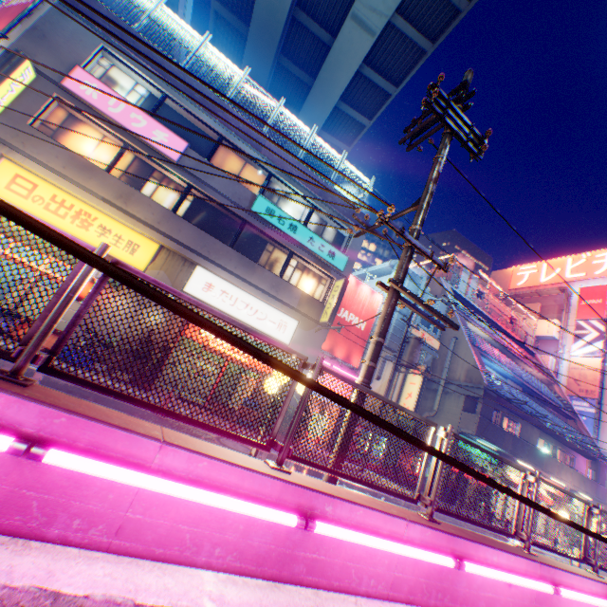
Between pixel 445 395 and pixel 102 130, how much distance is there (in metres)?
24.3

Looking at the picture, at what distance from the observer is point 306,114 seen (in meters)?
25.2

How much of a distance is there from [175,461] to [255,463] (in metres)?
0.85

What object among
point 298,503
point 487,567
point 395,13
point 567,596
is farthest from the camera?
point 395,13

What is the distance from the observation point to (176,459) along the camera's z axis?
2.57m

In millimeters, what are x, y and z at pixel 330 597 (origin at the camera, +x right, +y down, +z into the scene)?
(254, 2758, 2852)

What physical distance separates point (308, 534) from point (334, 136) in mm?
30813

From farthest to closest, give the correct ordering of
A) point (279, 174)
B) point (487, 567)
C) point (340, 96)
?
point (340, 96)
point (279, 174)
point (487, 567)

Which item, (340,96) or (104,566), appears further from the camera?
(340,96)

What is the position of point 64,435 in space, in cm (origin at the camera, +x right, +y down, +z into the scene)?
(-177, 98, 225)

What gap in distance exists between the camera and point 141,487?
243cm

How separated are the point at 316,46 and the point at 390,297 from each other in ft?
81.0

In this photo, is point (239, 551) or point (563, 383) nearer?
point (239, 551)

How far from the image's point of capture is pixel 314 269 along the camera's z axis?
16.4 meters

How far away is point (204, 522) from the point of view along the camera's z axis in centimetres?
262

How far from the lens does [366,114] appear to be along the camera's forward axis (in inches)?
990

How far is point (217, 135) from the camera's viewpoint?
1435 centimetres

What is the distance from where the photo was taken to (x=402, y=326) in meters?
19.9

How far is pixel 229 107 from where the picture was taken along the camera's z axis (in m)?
14.4

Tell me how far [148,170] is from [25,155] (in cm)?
397

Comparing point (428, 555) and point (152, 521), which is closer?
point (152, 521)

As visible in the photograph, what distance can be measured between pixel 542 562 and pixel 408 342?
1150cm

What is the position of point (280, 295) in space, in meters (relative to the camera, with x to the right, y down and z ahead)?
(-1.12, -0.39, 14.68)
